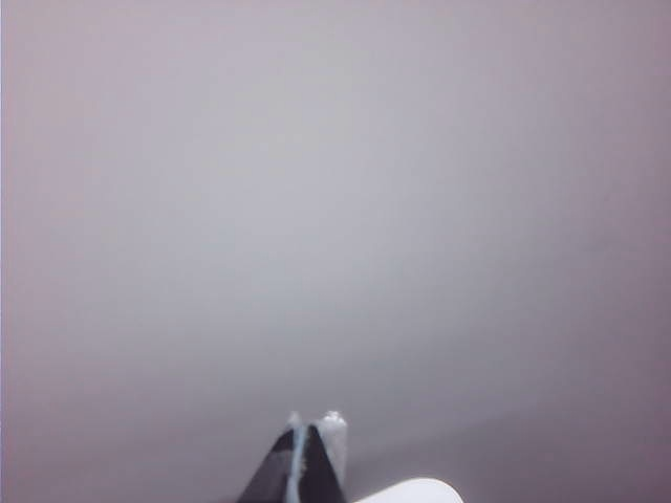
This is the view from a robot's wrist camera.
The distance from the camera to pixel (110,160) is 0.73 m.
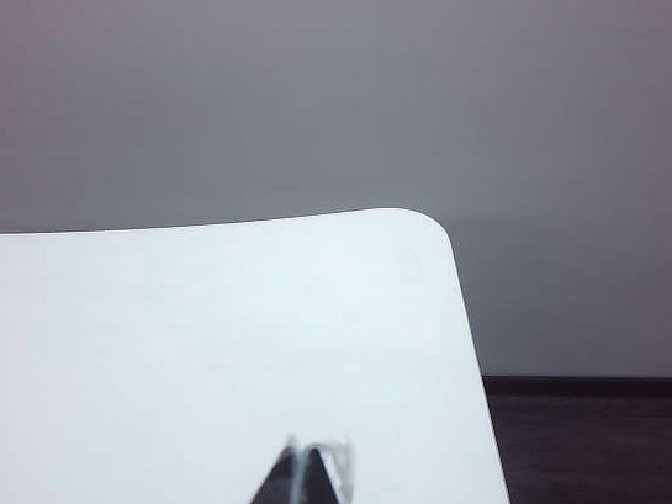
The distance from the camera to pixel (21,444) is 0.33 m.
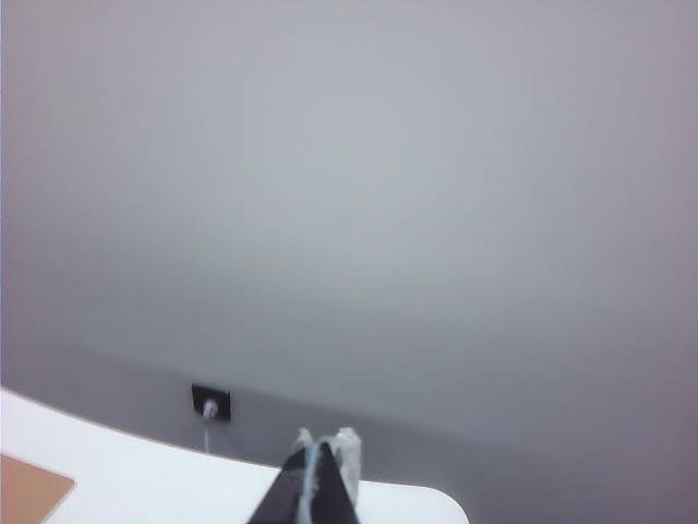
The distance from the camera to pixel (97,290) is 1.03 m.
